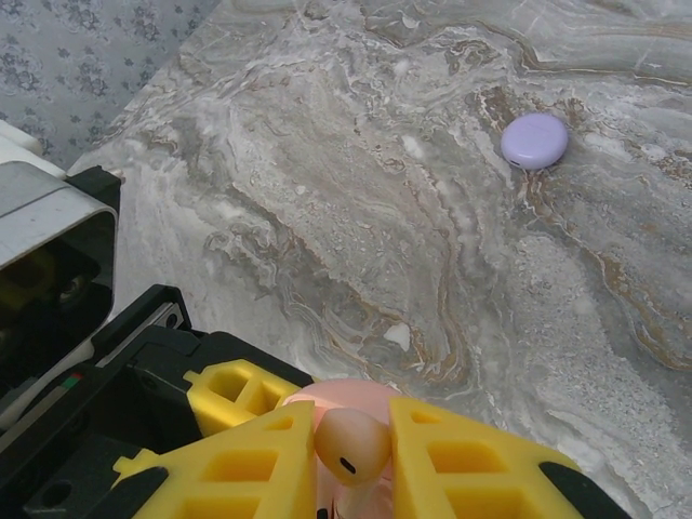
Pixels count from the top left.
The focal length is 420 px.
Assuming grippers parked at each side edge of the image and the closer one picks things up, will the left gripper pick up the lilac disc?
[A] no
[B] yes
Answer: [A]
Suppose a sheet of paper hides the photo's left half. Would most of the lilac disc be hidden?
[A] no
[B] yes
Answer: [A]
